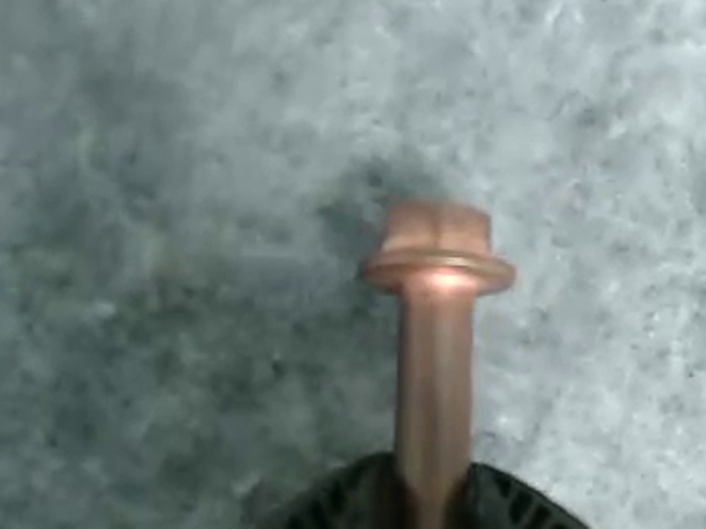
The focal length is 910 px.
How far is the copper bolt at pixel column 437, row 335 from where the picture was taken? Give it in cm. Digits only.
11.4
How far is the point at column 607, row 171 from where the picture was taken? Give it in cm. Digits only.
14.5
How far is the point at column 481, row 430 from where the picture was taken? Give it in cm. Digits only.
13.2
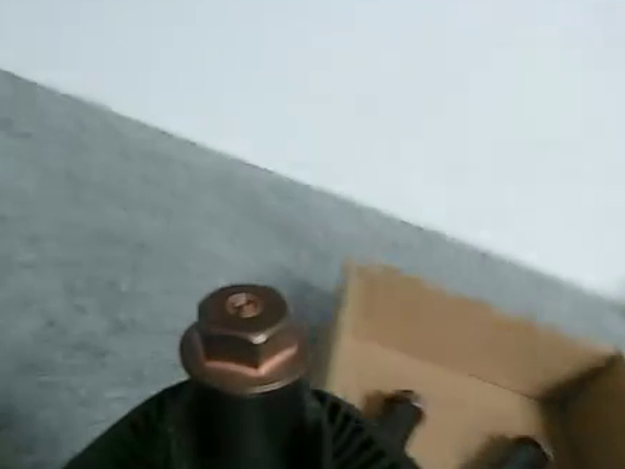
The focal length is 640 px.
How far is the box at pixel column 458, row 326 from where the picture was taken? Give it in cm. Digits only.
32.1
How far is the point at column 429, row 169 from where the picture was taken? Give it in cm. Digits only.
43.0
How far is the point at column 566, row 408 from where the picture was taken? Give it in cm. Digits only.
33.9
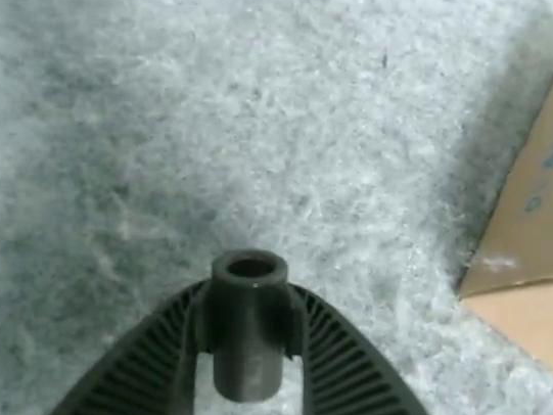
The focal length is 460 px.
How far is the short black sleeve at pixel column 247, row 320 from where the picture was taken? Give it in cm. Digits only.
11.1
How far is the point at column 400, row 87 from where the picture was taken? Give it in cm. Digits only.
20.0
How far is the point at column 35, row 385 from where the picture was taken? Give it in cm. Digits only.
12.8
